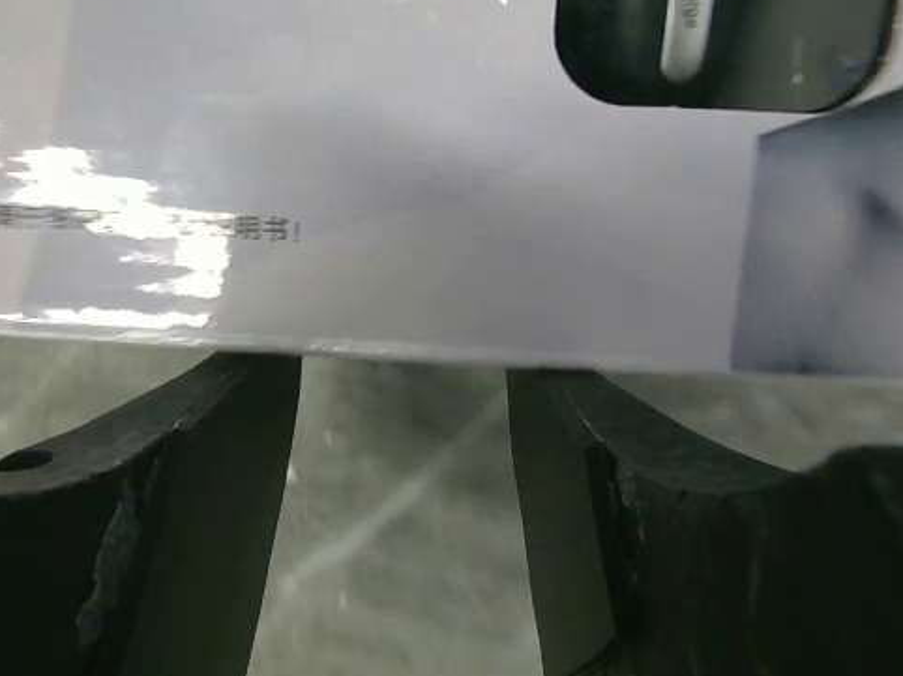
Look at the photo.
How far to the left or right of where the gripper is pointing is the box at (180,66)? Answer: Probably 0.033 m left.
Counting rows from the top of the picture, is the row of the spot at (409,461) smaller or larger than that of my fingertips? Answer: The row number is larger for the spot at (409,461).
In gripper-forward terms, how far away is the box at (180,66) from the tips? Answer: Around 0.012 m forward.
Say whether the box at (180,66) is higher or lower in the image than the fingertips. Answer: In the image, the box at (180,66) appears higher than the fingertips.
